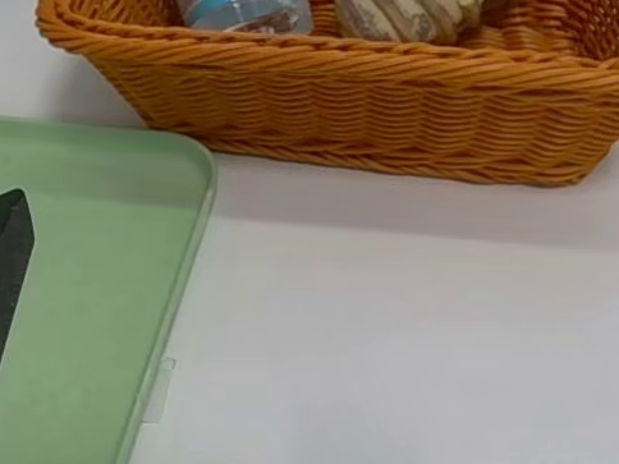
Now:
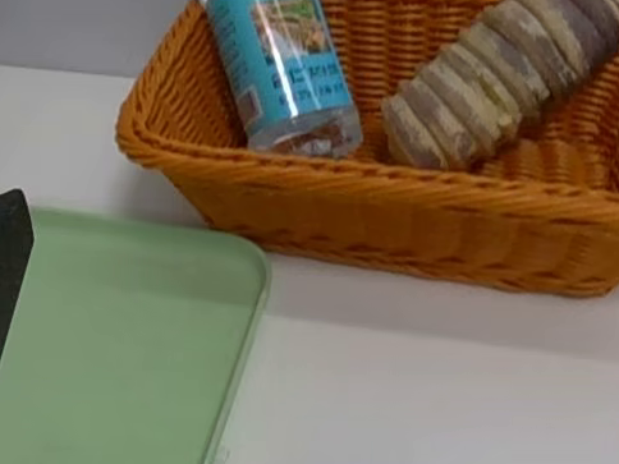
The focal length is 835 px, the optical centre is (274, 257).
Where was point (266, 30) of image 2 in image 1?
out of view
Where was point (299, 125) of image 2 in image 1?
[242, 11]
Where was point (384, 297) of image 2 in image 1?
[341, 195]
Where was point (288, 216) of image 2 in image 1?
[232, 108]
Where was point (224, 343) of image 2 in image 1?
[167, 248]
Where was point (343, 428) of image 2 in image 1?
[299, 332]
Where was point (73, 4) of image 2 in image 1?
out of view
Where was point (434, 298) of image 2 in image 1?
[395, 194]
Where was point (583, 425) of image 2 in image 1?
[559, 317]
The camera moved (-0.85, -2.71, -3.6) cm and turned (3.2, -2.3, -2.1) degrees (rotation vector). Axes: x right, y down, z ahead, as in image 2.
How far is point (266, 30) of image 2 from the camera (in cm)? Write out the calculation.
Same point in image 1: out of view, so can't triangulate
Depth ≈ 44.7 cm
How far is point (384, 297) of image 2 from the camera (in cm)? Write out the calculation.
Same point in image 1: (341, 195)
Lens distortion: small
Without the rotation = (341, 195) rotated by (-3.2, 2.3, 2.1) degrees = (376, 245)
Shift in y = 245 − 297 = -52 px
Pixels from centre = 245 − 257 = -12 px
Depth = (focal length × move down − pixels from centre × move ahead) ÷ shift = (835 × (-2.71) − (-12) × (-3.6)) ÷ (-52) = (-2262.85 − 43.2) ÷ (-52) = -2306.05 ÷ (-52) = 44.3 cm
